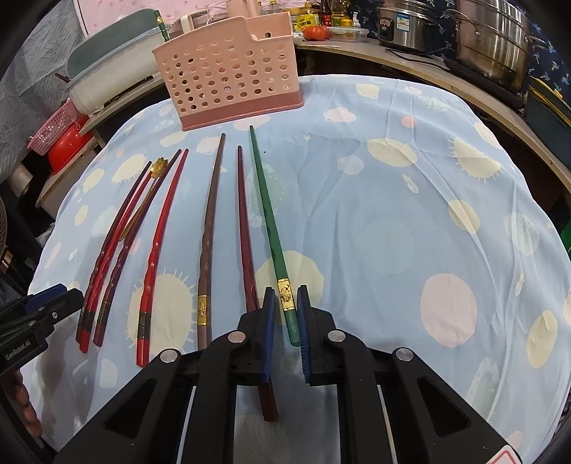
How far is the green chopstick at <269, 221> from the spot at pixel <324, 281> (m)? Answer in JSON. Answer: {"estimate_m": 0.061}
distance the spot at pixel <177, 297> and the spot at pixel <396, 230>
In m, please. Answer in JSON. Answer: {"estimate_m": 0.162}
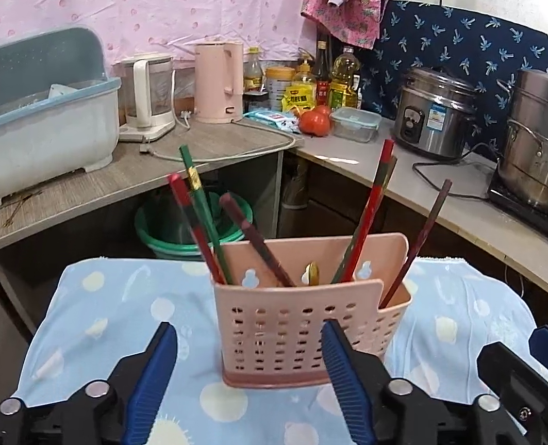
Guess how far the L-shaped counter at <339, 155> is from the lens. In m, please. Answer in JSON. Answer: {"estimate_m": 0.817}
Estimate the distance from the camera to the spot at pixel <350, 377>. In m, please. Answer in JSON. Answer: {"estimate_m": 0.084}
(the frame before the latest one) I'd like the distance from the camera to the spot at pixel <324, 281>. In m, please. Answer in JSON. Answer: {"estimate_m": 0.133}
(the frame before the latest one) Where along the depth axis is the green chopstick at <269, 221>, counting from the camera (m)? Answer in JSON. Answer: {"estimate_m": 0.163}
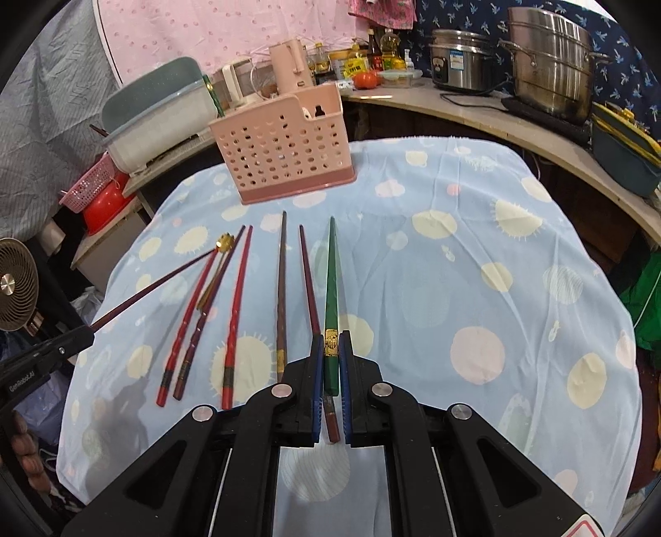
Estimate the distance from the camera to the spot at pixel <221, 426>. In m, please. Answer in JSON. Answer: {"estimate_m": 0.061}
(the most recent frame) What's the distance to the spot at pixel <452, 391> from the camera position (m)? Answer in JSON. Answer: {"estimate_m": 0.156}
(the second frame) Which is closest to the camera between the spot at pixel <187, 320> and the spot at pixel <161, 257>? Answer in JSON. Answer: {"estimate": "spot at pixel <187, 320>"}
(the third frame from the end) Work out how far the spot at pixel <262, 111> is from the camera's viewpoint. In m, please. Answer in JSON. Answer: {"estimate_m": 0.263}
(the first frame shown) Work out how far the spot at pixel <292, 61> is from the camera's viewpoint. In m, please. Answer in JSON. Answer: {"estimate_m": 0.212}
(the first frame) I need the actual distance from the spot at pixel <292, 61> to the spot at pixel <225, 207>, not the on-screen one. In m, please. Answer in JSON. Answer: {"estimate_m": 0.208}
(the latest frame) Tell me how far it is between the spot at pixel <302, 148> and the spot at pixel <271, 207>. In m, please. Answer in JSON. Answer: {"estimate_m": 0.097}
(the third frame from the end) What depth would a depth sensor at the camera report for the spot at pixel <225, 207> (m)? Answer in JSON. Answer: {"estimate_m": 0.177}
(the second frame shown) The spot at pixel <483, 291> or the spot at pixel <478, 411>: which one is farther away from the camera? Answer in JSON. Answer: {"estimate": "spot at pixel <483, 291>"}
